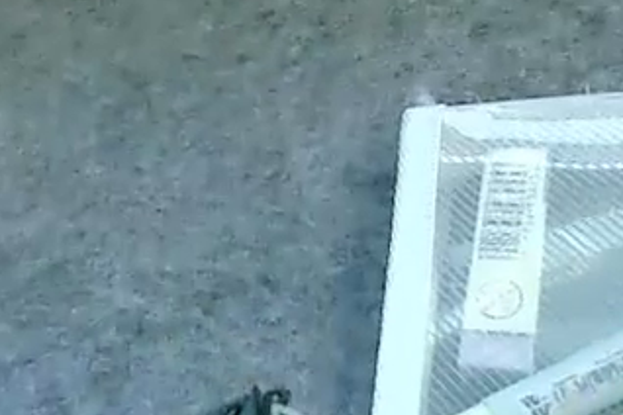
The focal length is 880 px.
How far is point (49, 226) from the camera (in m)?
0.26
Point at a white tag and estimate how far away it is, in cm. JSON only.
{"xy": [506, 275], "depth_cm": 20.6}
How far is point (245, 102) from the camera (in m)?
0.27
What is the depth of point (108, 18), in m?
0.31
